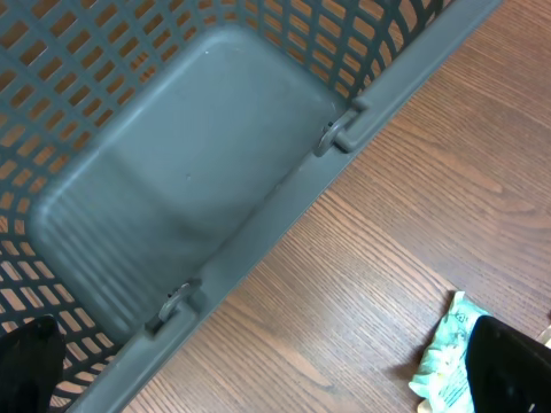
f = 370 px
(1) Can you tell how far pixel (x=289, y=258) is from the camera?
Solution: 422 mm
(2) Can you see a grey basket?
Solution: yes
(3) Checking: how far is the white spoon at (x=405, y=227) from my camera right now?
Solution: no white spoon in this image
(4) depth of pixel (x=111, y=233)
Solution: 414 mm
